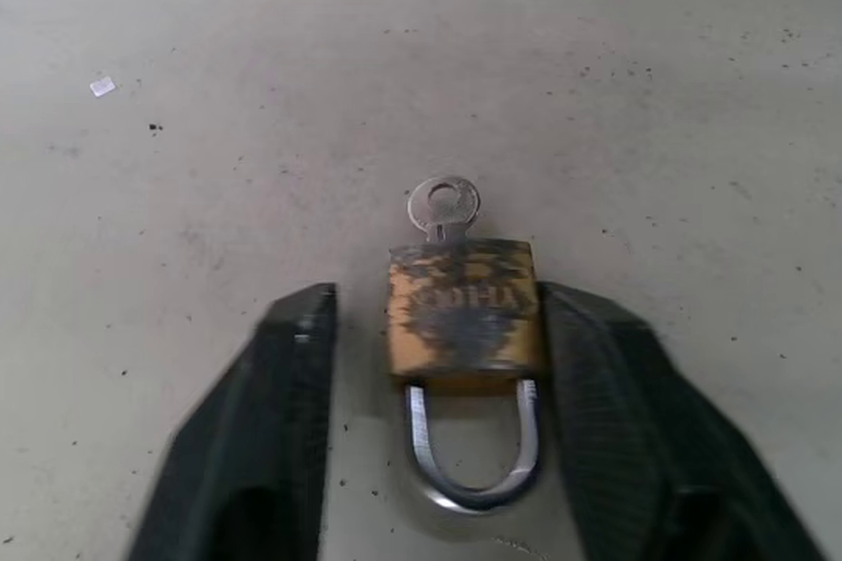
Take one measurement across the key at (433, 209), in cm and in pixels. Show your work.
True size ≈ 1.3 cm
Edge pixels: (408, 209), (478, 209)
Size in the image = 478 − 408 = 70 px
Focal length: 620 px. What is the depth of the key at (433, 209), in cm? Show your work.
Depth = focal length × true size ÷ size in the image = 620 × 1.3 ÷ 70 = 11.5 cm
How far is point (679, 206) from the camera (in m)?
0.110
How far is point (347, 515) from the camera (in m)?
0.087
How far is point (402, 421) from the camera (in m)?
0.094
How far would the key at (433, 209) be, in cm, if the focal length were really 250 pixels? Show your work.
Depth = focal length × true size ÷ size in the image = 250 × 1.3 ÷ 70 = 4.6 cm
